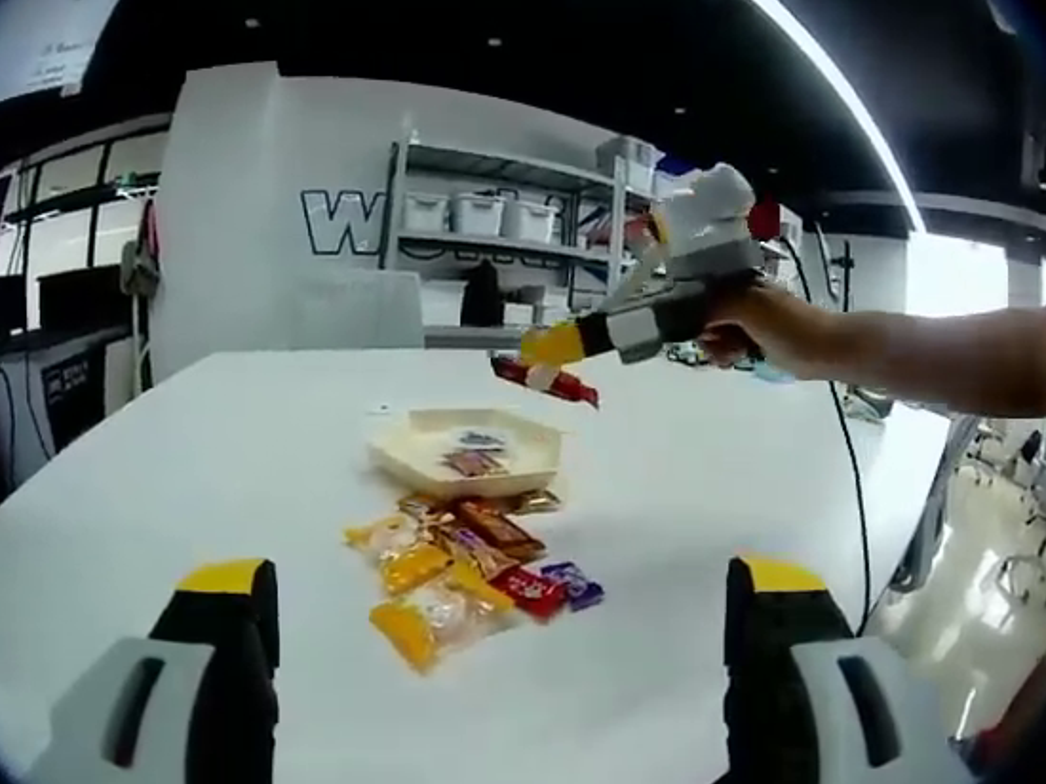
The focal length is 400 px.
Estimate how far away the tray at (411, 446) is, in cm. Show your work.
True size ~ 20.7 cm
Edge pixels: (371, 453), (560, 453)
Size in the image = 560 - 371 = 189 px
Depth = focal length * true size / size in the image = 400 * 20.7 / 189 = 43.8 cm
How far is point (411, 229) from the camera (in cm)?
216.2
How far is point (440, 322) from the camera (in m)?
2.588
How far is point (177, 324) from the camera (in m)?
1.997
